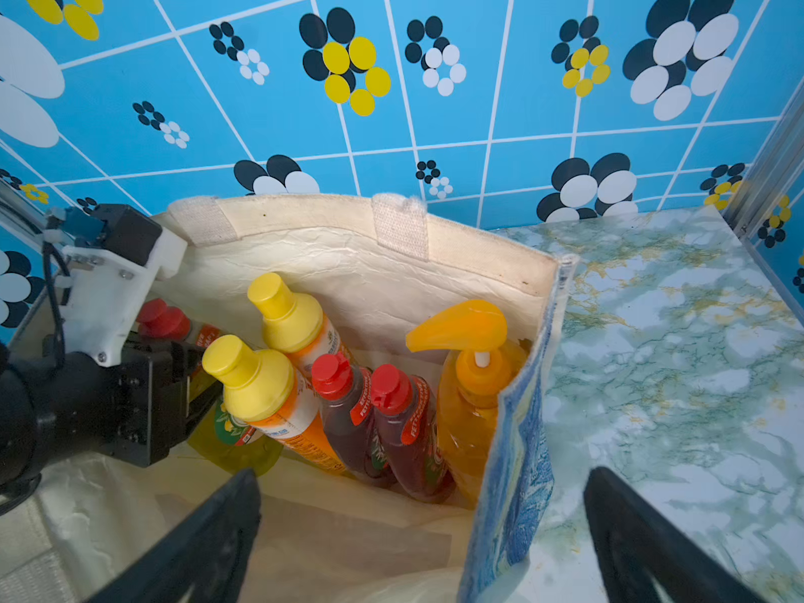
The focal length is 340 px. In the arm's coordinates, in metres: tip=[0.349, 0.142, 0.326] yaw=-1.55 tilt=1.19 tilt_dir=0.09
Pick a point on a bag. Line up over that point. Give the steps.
Bag: pixel (357, 250)
Spot straight below the gripper: (469, 576)
Offset right in the image ≈ -0.056 m
Offset up in the image ≈ 0.166 m
Image right, in the arm's axes = (cos(yaw), sin(yaw)) = (cos(-1.55), sin(-1.55)) = (0.021, -1.000)
Image up, in the arm's axes = (-sin(yaw), cos(yaw)) = (1.000, 0.021)
Move = offset right · image right + offset up · image up = -0.056 · (0.021, -1.000) + 0.166 · (1.000, 0.021) = (0.165, 0.059) m
New position = tip + move = (0.349, 0.142) + (0.165, 0.059) = (0.514, 0.201) m
Length of the move = √(0.165² + 0.059²) = 0.175 m
Lined up already (within 0.02 m)? 0.175 ≥ 0.02, so no
